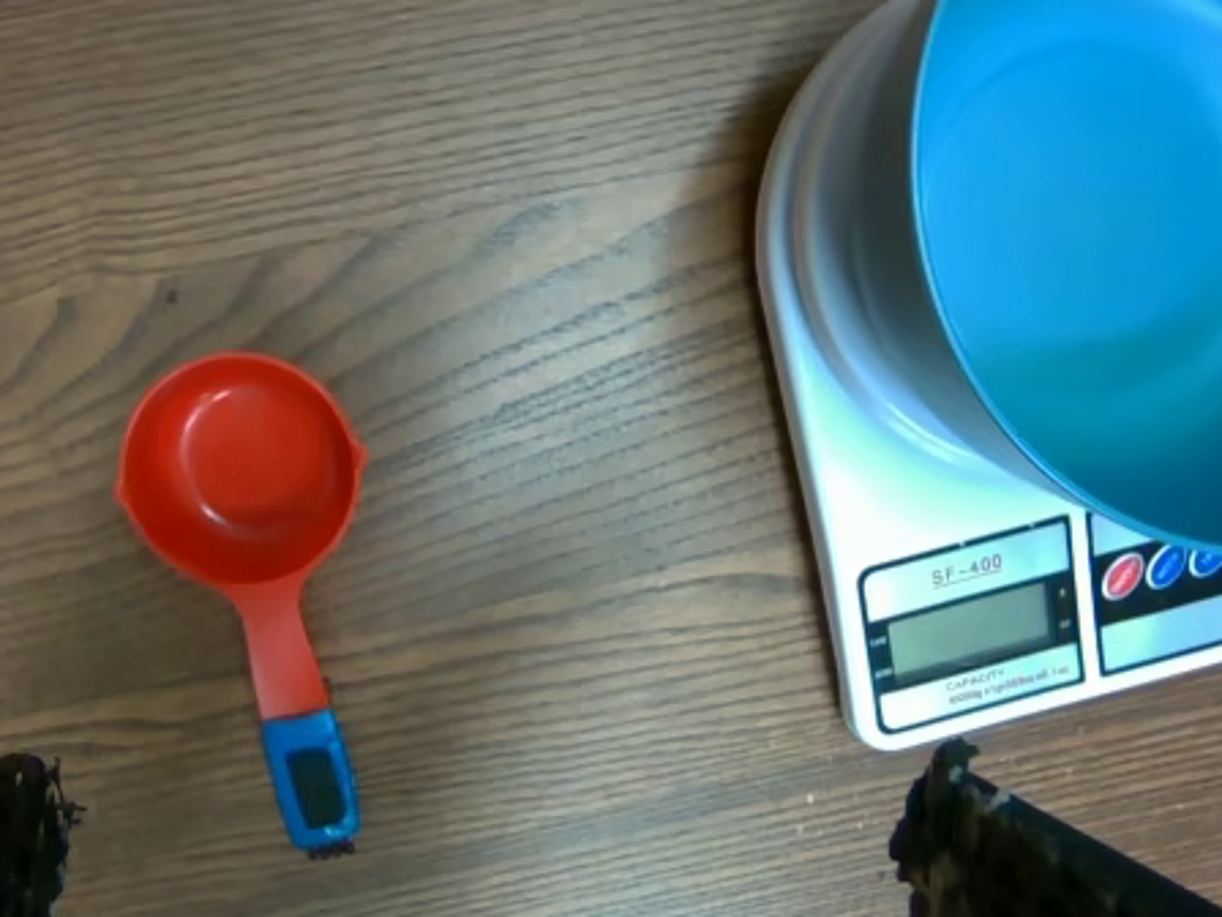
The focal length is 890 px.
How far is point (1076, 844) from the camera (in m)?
0.074
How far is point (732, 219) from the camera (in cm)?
27.3
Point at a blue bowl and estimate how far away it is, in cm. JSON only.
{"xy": [1138, 126], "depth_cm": 23.6}
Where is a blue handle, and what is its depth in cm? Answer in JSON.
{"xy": [304, 738], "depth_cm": 25.8}
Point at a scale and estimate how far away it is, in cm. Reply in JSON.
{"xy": [1013, 609], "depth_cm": 26.8}
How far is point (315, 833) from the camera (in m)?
0.267
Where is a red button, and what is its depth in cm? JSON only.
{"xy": [1122, 582], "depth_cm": 27.0}
